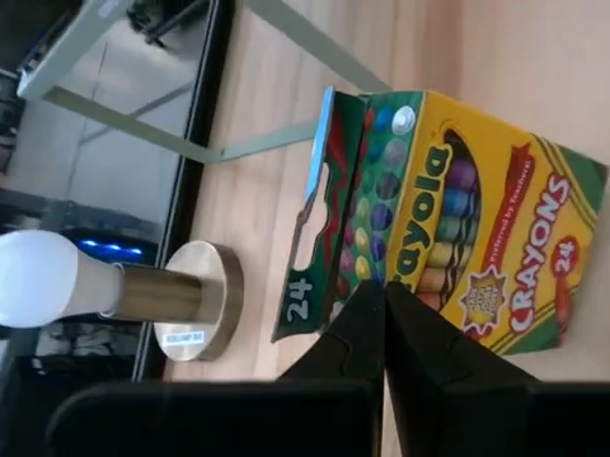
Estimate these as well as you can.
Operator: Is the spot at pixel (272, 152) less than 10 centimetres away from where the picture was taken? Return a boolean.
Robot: false
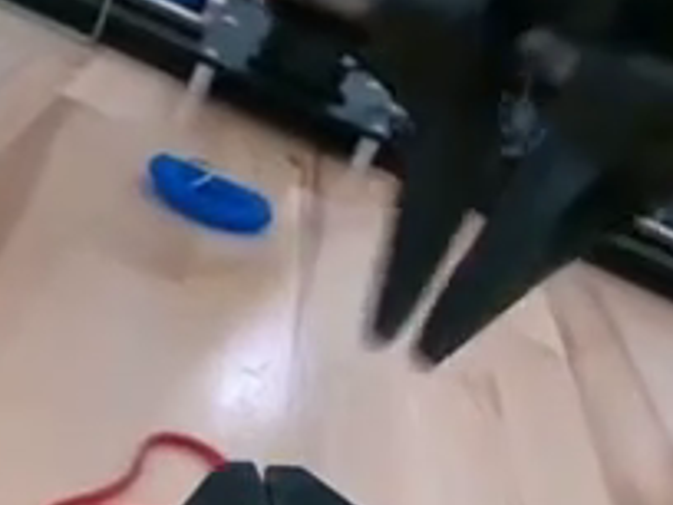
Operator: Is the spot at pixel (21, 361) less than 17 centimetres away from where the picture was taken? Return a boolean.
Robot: false
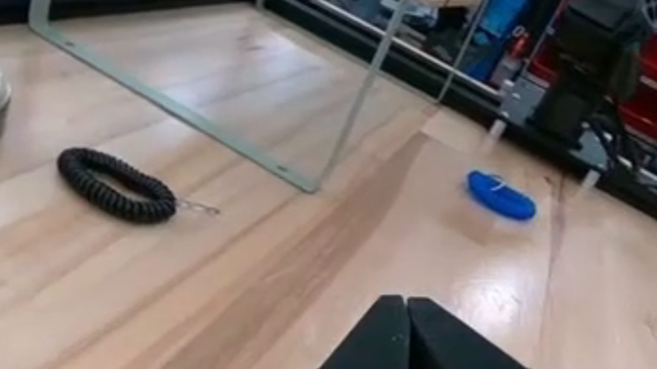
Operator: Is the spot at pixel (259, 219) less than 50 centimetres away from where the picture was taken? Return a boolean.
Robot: true
